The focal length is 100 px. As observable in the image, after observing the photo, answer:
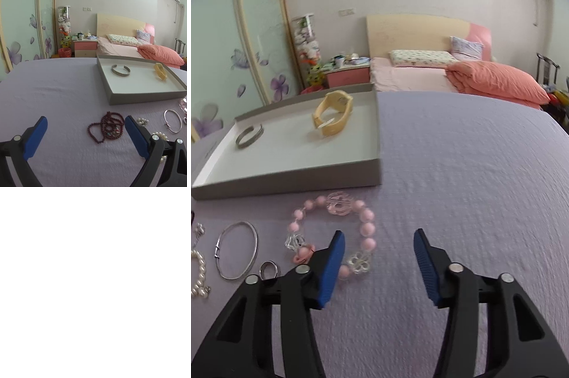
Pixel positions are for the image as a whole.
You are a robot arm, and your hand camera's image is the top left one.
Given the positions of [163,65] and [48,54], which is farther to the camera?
[48,54]

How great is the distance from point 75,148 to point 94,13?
2.273 m

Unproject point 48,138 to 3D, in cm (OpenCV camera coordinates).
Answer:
(-7.8, 8.1, 15.3)

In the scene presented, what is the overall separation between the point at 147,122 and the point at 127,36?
2295mm

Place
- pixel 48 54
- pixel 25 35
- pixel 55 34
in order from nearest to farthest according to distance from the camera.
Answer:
pixel 25 35 < pixel 48 54 < pixel 55 34

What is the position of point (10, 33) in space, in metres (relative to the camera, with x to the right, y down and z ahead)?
(-0.669, -0.489, 0.486)

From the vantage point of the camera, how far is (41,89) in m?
0.244

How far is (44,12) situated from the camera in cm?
102.5

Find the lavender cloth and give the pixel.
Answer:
(62,98)

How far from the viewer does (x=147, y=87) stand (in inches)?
11.02

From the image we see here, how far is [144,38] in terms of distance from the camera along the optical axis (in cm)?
182.5

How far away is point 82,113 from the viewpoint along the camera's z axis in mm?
201

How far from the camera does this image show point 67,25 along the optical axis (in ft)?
5.163

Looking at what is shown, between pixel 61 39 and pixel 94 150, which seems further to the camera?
pixel 61 39

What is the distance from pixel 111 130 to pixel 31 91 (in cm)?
22.2

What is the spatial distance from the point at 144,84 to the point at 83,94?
198 millimetres

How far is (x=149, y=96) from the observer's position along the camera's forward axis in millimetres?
212

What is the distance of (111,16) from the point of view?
1.613 m
